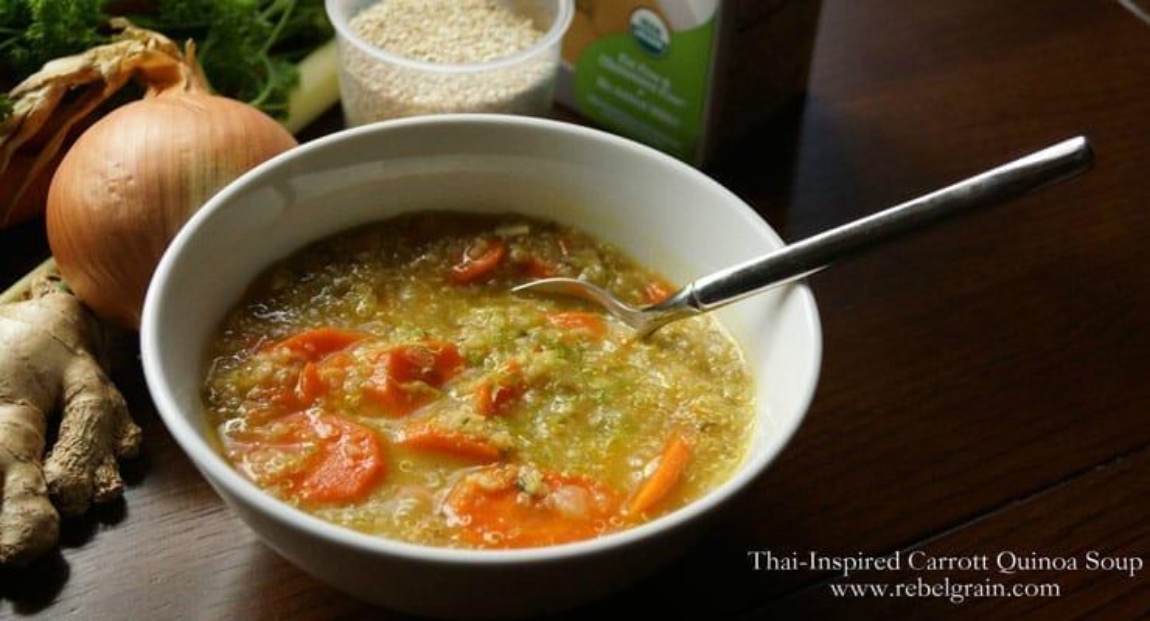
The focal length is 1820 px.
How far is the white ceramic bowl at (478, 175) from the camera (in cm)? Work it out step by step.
Edge pixels: (140, 362), (821, 362)
Physical size ≈ 18.7 cm
Size in pixels = 821 - 140 = 681 px
Depth = focal length · physical size / size in pixels = 1820 · 18.7 / 681 = 50.0 cm
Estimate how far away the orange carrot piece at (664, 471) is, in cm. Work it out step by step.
Edge pixels: (685, 438), (635, 517)
Physical size ≈ 2.4 cm
Size in pixels = √((685 - 635)² + (517 - 438)²) = 93 px
Depth = focal length · physical size / size in pixels = 1820 · 2.4 / 93 = 47.0 cm
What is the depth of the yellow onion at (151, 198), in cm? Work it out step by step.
Edge pixels: (249, 105), (80, 300)
Physical size ≈ 7.5 cm
Size in pixels = √((249 - 80)² + (300 - 105)²) = 258 px
Depth = focal length · physical size / size in pixels = 1820 · 7.5 / 258 = 52.9 cm
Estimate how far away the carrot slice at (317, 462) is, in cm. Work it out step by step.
Edge pixels: (232, 437), (381, 480)
Physical size ≈ 4.0 cm
Size in pixels = √((381 - 232)² + (480 - 437)²) = 155 px
Depth = focal length · physical size / size in pixels = 1820 · 4.0 / 155 = 47.0 cm
